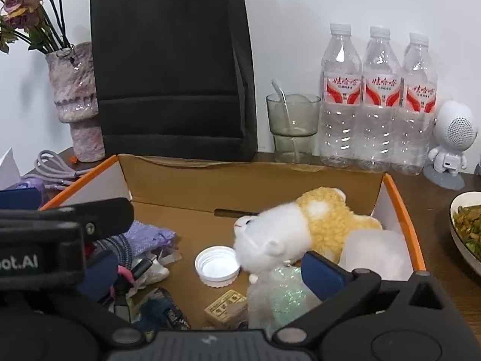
Operator: If arms enter from the left and right edges of the photo and the nearer arm always does the grasp, should the right arm take the plush toy?
Options: yes | no
Robot: yes
Operator: Which direction, left or right, would you tug the cap at pixel (338, 28) to get it nearer the middle of the image?
Options: right | left
Robot: left
Operator: To stop the cap at pixel (338, 28) from being pushed sideways into the white lid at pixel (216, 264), which side of the cap at pixel (338, 28) should a stopper go on, left or right, as the camera sees it?
Options: right | left
Robot: left
Operator: If this photo were rotated a quarter turn counterclockwise, would the white lid end up above or below the plush toy?
Options: below | above
Robot: below
